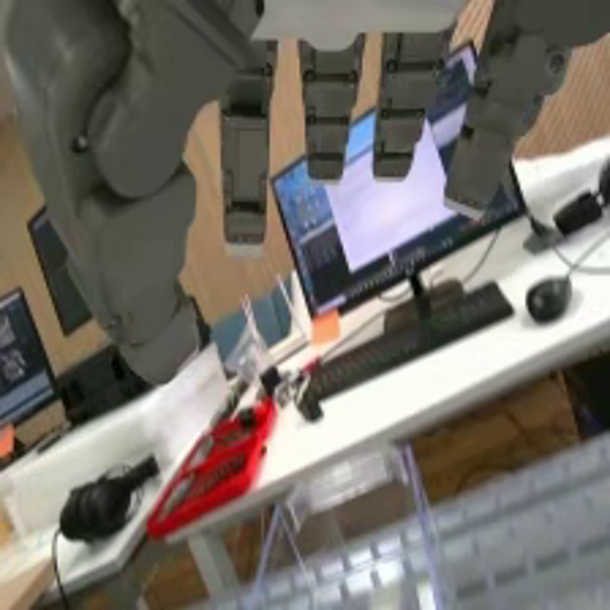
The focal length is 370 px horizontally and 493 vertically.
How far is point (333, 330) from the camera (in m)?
0.941
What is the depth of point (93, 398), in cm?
108.0
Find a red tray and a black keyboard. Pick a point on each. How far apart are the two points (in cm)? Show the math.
Red tray: at (208, 480), depth ~ 70.2 cm
Black keyboard: at (477, 309), depth ~ 72.7 cm
Gap across the image ~ 57.5 cm
Depth gap = 72.7 - 70.2 = 2.5 cm
Straight-line distance = sqrt(gap across the image**2 + depth gap**2) = sqrt(57.5**2 + 2.5**2) = 57.6 cm
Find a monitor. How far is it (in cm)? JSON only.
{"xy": [25, 377], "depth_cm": 127.4}
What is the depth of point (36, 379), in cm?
127.6
